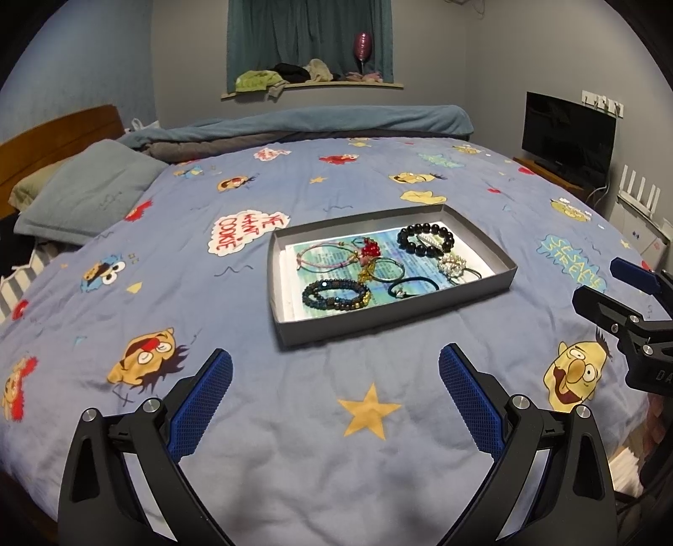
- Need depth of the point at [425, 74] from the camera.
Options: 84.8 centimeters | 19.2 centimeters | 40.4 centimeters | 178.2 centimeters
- 178.2 centimeters
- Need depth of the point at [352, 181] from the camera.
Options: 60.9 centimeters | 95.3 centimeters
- 60.9 centimeters
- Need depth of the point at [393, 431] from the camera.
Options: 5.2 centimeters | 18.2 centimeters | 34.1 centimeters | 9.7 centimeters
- 18.2 centimeters
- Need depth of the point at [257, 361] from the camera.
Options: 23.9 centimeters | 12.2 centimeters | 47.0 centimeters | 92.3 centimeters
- 23.9 centimeters
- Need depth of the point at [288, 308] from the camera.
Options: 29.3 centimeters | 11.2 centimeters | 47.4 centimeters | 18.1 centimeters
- 29.3 centimeters
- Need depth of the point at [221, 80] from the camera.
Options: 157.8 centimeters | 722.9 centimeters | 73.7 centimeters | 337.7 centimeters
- 157.8 centimeters
